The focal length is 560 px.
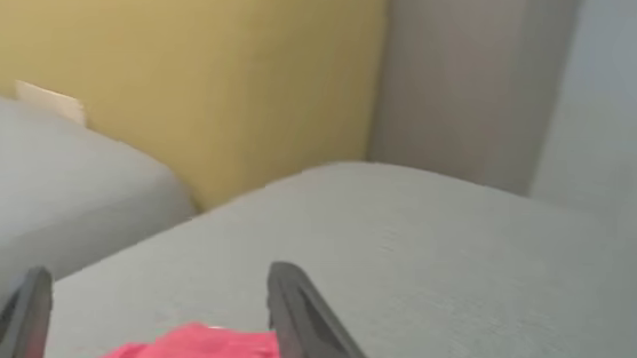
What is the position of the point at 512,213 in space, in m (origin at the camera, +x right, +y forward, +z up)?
(0.180, 0.605, -0.035)

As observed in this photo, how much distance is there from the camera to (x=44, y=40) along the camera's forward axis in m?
0.961

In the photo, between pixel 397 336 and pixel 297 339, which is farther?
pixel 397 336

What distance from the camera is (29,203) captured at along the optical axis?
597mm

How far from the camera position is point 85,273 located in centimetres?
43.9

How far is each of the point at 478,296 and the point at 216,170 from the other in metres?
0.432

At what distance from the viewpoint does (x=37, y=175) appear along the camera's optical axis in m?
0.648

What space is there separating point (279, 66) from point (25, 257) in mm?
393

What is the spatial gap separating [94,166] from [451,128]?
0.533 m

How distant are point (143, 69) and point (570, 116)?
72.9 cm

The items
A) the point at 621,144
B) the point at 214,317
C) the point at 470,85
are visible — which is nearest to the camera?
the point at 214,317

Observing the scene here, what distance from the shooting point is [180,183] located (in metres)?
0.783

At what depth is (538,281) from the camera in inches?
19.06

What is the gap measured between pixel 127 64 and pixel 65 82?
200 mm

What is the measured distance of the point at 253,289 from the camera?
16.66 inches

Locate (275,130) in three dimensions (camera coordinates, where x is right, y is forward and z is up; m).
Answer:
(-0.059, 0.770, 0.064)

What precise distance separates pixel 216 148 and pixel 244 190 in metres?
0.071

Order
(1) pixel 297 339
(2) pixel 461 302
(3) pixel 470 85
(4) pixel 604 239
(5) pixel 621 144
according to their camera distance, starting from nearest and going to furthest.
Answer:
(1) pixel 297 339
(2) pixel 461 302
(4) pixel 604 239
(3) pixel 470 85
(5) pixel 621 144

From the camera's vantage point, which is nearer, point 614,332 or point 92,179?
point 614,332

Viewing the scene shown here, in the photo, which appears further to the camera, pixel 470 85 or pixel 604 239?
pixel 470 85

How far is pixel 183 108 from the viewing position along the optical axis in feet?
2.567

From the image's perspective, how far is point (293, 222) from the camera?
0.548m

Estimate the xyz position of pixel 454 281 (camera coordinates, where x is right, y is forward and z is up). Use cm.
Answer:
(10.0, 46.6, -8.0)
